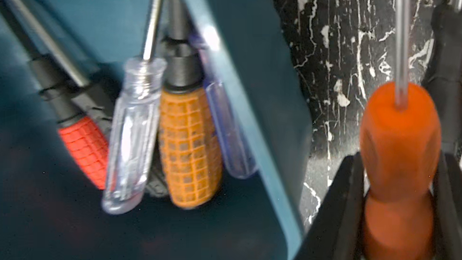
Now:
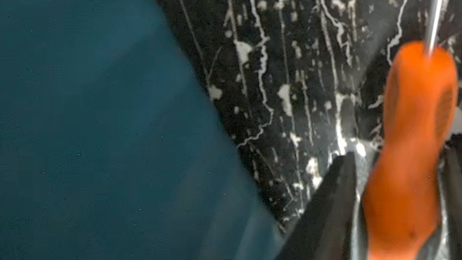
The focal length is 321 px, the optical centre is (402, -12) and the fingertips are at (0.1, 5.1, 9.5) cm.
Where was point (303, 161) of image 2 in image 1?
[332, 82]
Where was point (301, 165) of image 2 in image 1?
[330, 85]
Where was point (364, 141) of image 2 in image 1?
[374, 66]
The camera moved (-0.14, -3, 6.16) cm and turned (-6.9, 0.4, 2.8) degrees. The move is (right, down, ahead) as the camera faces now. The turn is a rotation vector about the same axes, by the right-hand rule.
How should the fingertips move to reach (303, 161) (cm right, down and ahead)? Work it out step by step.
Same point in image 1: (332, 82)
Lens distortion: small
With the camera's turn undone = (332, 82) rotated by (6.9, -0.4, -2.8) degrees = (335, 45)
Parallax in y = 45 - 161 = -116 px
Pixels from centre = 45 - (-12) = 57 px
Depth = (focal length * move down - pixels from centre * move ahead) / parallax = (321 * (-3) - 57 * 6.16) / (-116) = (-963 - 351.12) / (-116) = -1314.12 / (-116) = 11.3 cm
Right of the camera: about -3.5 cm
Down from the camera: about 5.7 cm
From the fingertips = (right, down, depth) - fingertips = (-3.5, 5.7, 11.3) - (0.1, 5.1, 9.5) = (-3.6, 0.6, 1.8) cm
Would the fingertips close on that exact spot? maybe
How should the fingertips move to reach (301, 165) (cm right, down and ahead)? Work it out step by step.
Same point in image 1: (330, 85)
Lens distortion: small
With the camera's turn undone = (330, 85) rotated by (6.9, -0.4, -2.8) degrees = (334, 48)
Parallax in y = 48 - 165 = -117 px
Pixels from centre = 48 - (-12) = 60 px
Depth = (focal length * move down - pixels from centre * move ahead) / parallax = (321 * (-3) - 60 * 6.16) / (-117) = (-963 - 369.6) / (-117) = -1332.6 / (-117) = 11.4 cm
Right of the camera: about -3.6 cm
Down from the camera: about 5.9 cm
From the fingertips = (right, down, depth) - fingertips = (-3.6, 5.9, 11.4) - (0.1, 5.1, 9.5) = (-3.7, 0.8, 1.9) cm
Would the fingertips close on that exact spot? maybe
